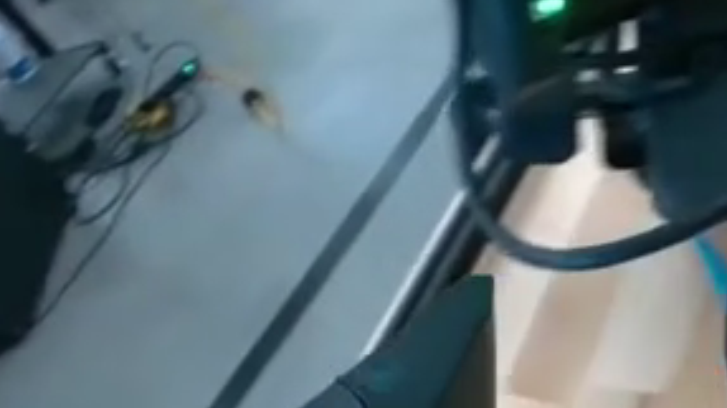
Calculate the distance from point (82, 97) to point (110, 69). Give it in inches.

~6.5 in

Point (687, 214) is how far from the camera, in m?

~0.294 m

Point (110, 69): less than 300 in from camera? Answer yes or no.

yes

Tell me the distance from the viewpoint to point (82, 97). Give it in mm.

~3215 mm

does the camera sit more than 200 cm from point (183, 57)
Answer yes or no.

yes

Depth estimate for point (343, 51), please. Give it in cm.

~267.3 cm

